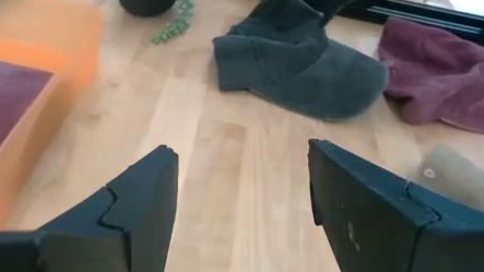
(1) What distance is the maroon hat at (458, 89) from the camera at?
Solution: 15.2 inches
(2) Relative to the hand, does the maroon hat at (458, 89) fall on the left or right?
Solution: right
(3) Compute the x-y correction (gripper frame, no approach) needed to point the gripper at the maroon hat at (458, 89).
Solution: 10.5 inches to the right, then 3.0 inches down
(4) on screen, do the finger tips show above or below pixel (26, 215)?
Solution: above
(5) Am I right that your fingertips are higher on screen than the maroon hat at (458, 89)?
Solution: no
